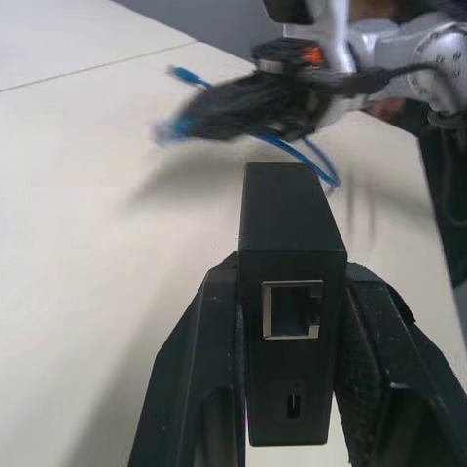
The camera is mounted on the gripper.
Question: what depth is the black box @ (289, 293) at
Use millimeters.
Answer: Approx. 73mm

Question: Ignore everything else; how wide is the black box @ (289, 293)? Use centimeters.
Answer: Approx. 1.9cm

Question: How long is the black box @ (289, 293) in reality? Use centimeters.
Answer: Approx. 7.5cm

